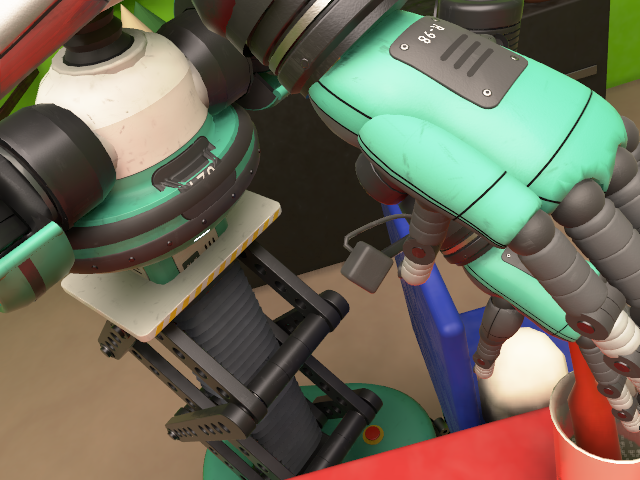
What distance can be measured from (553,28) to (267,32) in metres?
1.727

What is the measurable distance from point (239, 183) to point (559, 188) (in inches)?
21.61

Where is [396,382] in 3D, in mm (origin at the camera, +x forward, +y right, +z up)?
(1637, 222, -413)

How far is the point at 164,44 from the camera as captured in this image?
621 millimetres

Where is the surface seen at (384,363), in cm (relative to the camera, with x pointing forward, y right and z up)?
(170.0, 19.4, -37.2)

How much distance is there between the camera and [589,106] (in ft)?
0.607

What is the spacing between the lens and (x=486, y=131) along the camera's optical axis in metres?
0.175

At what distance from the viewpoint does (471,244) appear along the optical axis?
40.2 centimetres

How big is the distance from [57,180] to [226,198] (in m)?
0.194

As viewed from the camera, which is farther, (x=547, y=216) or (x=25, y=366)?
(x=25, y=366)

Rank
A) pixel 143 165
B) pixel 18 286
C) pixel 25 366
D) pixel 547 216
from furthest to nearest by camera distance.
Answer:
1. pixel 25 366
2. pixel 143 165
3. pixel 18 286
4. pixel 547 216

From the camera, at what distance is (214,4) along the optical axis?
0.602 ft

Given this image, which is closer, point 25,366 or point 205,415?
point 205,415

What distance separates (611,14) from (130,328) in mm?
2371

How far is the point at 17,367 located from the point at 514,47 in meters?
2.152

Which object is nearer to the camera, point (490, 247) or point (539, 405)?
point (490, 247)

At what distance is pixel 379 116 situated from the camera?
0.182m

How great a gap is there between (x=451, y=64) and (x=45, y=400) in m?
2.142

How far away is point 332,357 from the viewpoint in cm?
177.2

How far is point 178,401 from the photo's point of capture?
1.805 metres

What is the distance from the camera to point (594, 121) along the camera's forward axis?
18.1cm

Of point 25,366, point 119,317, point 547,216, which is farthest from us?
point 25,366

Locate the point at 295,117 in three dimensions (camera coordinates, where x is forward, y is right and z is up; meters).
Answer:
(1.724, -0.075, 0.374)
